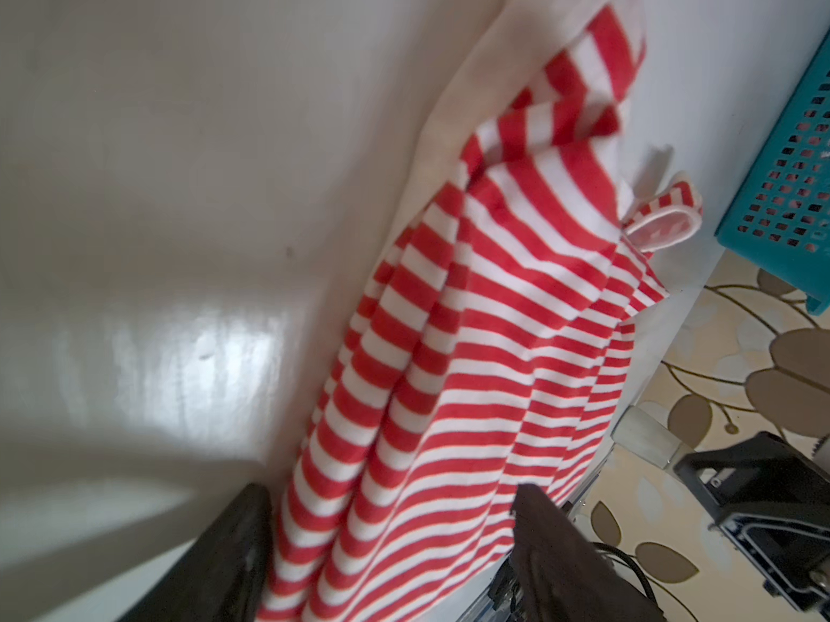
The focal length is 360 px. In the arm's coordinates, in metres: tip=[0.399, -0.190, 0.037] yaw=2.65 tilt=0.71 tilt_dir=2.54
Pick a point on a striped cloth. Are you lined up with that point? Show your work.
Striped cloth: pixel (436, 370)
Going straight down, the gripper lands at: (390, 505)
Error right in the picture ≈ 0.013 m
Error up in the picture ≈ 0.037 m
Picture right, in the arm's axes = (cos(yaw), sin(yaw)) = (cos(2.65), sin(2.65)) = (-0.882, 0.472)
Picture up, in the arm's axes = (-sin(yaw), cos(yaw)) = (-0.472, -0.882)
Move = error right * picture right + error up * picture up = 0.013 * (-0.882, 0.472) + 0.037 * (-0.472, -0.882) = (-0.029, -0.026) m
New position = tip + move = (0.399, -0.190) + (-0.029, -0.026) = (0.370, -0.216) m
Length of the move = sqrt((-0.029)^2 + (-0.026)^2) = 0.039 m
Lined up (within 0.02 m)? 0.039 >= 0.02, so no
